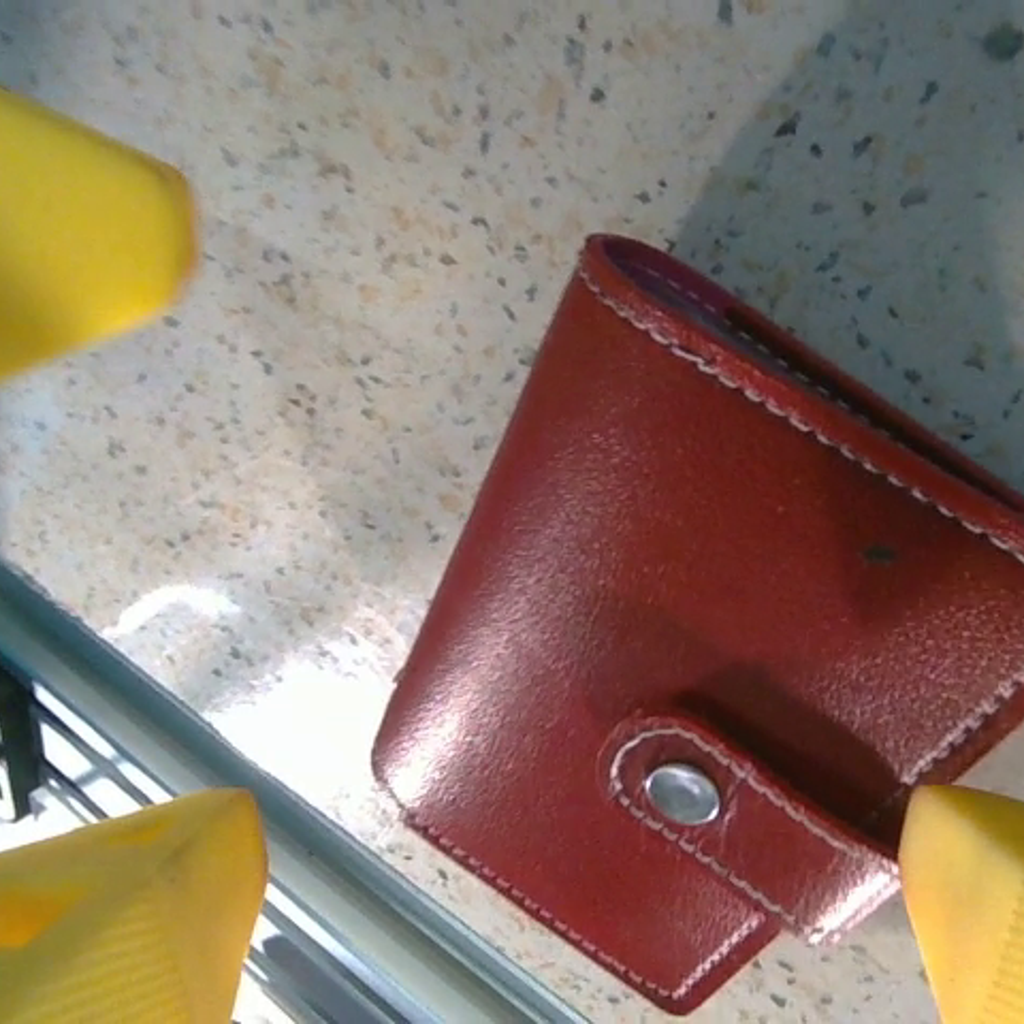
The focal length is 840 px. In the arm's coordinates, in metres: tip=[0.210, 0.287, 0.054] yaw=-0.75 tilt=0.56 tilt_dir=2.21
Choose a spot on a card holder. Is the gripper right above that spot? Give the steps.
Card holder: pixel (739, 609)
Going straight down, the gripper lands at: (661, 738)
Gap right in the image ≈ 0.008 m
Gap up in the image ≈ 0.020 m
Image right, in the arm's axes = (cos(yaw), sin(yaw)) = (cos(-0.75), sin(-0.75)) = (0.732, -0.682)
Image up, in the arm's axes = (-sin(yaw), cos(yaw)) = (0.682, 0.732)
Move = gap right × image right + gap up × image up = 0.008 × (0.732, -0.682) + 0.020 × (0.682, 0.732) = (0.019, 0.009) m
Goal = tip + move = (0.210, 0.287) + (0.019, 0.009) = (0.229, 0.296) m
Length of the move = √(0.019² + 0.009²) = 0.021 m
Lined up (within 0.02 m)? 0.021 ≥ 0.02, so no
